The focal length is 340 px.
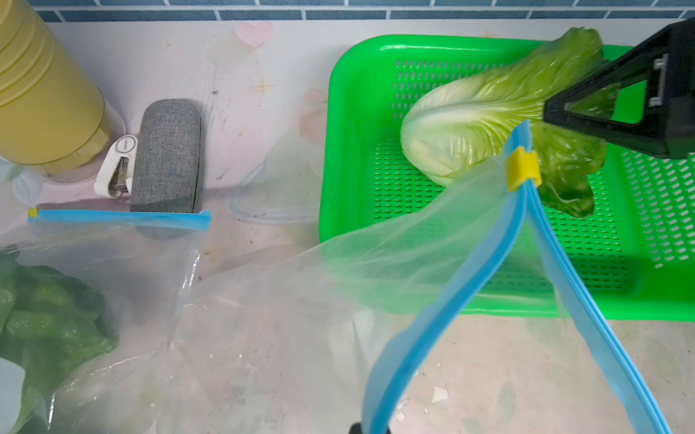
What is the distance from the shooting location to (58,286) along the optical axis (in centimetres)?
29.6

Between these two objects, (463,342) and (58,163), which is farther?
(58,163)

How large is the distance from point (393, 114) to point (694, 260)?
0.314 m

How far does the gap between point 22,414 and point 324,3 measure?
0.510m

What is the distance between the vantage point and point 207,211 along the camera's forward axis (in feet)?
1.239

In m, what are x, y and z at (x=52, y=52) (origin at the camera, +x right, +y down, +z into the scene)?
(-0.256, -0.135, 0.322)

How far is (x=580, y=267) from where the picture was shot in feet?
1.116

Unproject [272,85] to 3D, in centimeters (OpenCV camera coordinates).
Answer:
(-9.5, -15.8, 45.5)

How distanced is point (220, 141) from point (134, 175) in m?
0.096

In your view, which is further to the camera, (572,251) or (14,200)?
(14,200)

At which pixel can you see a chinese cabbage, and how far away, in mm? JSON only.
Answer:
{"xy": [471, 119], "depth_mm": 292}

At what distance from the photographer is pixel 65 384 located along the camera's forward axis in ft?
0.873

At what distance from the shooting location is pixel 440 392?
1.017 ft

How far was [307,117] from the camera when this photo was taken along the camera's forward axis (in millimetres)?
434

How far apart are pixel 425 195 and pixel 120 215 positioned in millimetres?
309

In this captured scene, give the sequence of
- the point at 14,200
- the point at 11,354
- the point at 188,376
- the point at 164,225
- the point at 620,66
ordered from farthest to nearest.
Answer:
the point at 14,200
the point at 164,225
the point at 188,376
the point at 11,354
the point at 620,66

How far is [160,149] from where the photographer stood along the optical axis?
378 millimetres

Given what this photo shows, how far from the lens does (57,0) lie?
48.7cm

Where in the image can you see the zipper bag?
[288,307]
